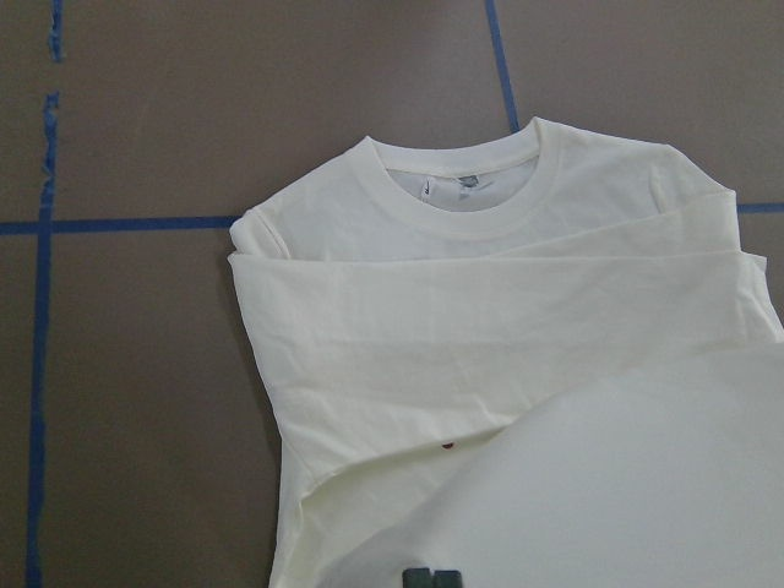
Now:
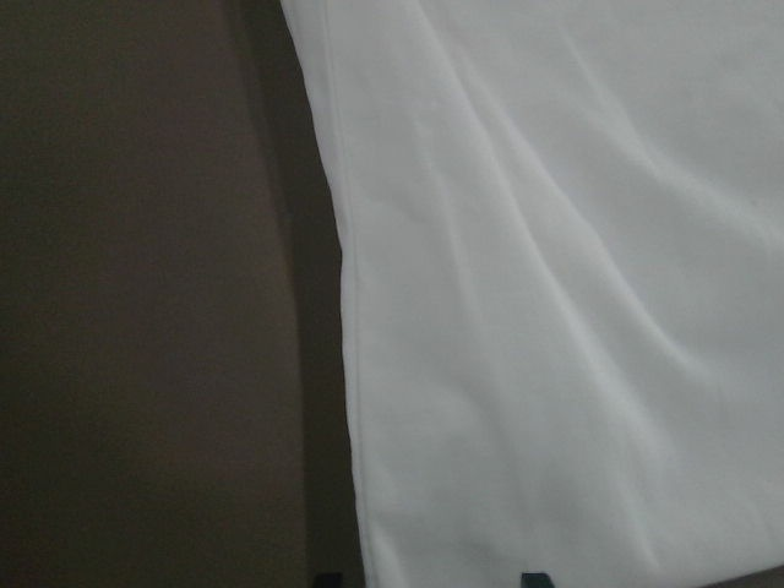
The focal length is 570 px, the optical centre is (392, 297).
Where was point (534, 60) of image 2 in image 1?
[361, 305]
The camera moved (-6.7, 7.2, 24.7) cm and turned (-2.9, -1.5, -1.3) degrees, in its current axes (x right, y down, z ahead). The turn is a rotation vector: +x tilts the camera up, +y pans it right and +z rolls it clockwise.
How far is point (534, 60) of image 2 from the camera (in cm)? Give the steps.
Same point in image 1: (361, 305)
Lens distortion: small
Corrected for the turn = (361, 305) rotated by (2.9, 1.5, 1.3) degrees = (376, 276)
Parallax in y = 276 - 60 = 216 px
Pixels from centre = 276 - 297 = -21 px
Depth = (focal length · move down - pixels from centre · move ahead) / parallax = (570 · 7.2 - (-21) · 24.7) / 216 = (4104 - (-518.7)) / 216 = 4622.7 / 216 = 21.4 cm
